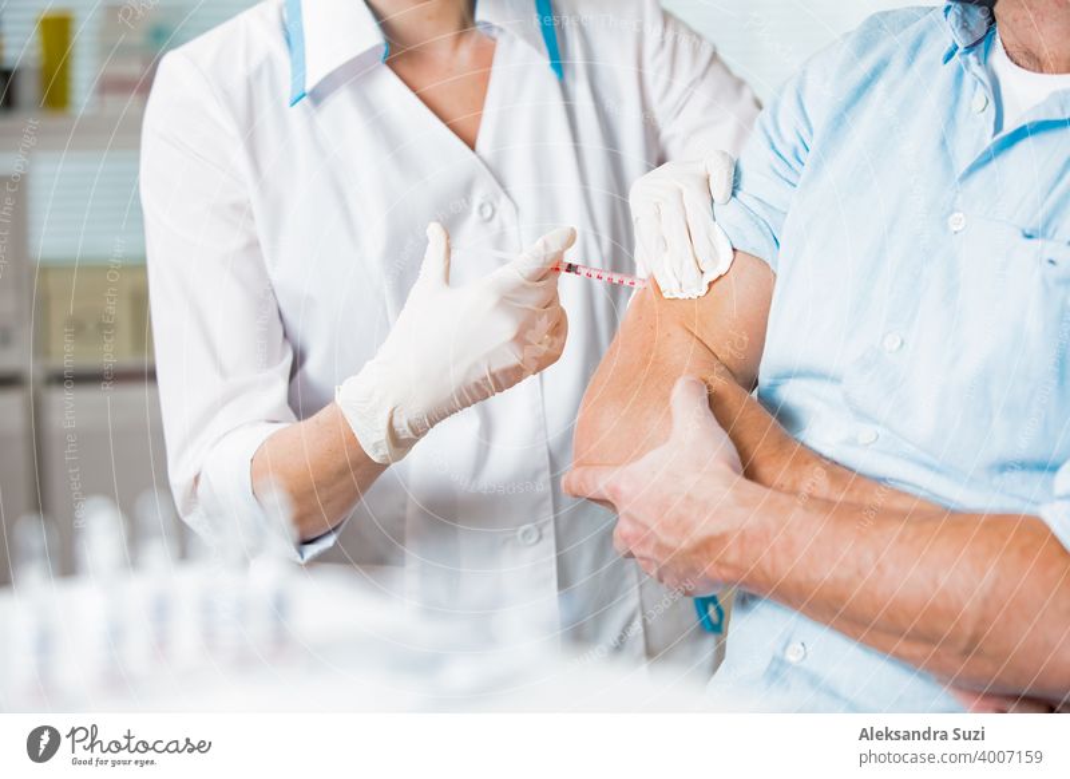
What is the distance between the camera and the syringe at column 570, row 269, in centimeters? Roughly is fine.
118 centimeters

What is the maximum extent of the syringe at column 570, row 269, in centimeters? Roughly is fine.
12 centimeters

